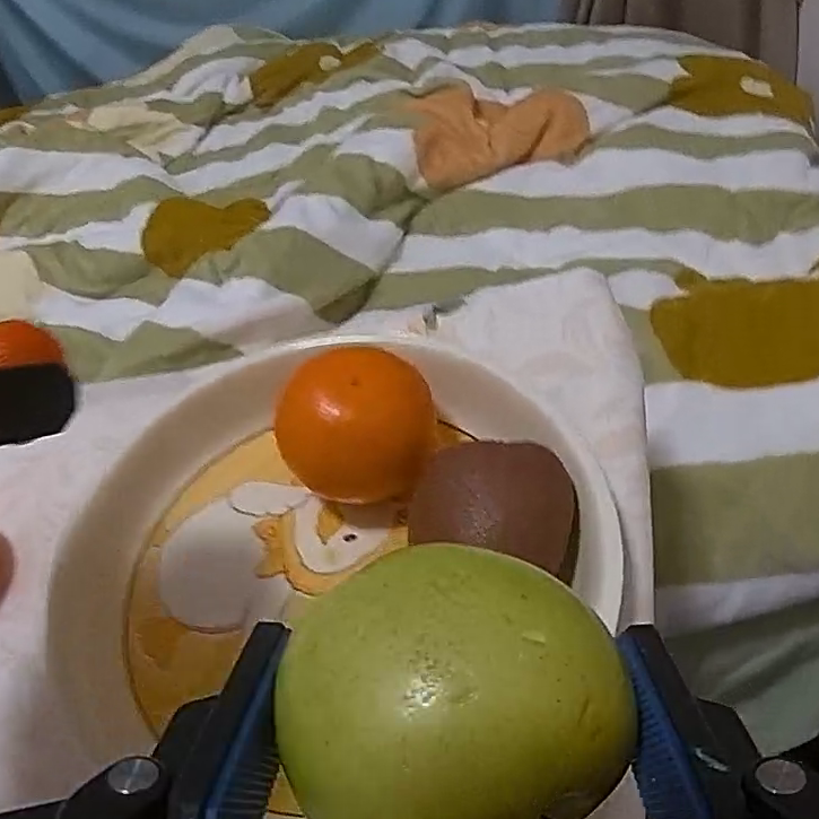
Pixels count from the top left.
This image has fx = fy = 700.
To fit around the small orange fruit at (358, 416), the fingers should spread 5.8 centimetres.
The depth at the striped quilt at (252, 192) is 77.4 centimetres.
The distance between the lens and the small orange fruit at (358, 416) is 23.2 centimetres.
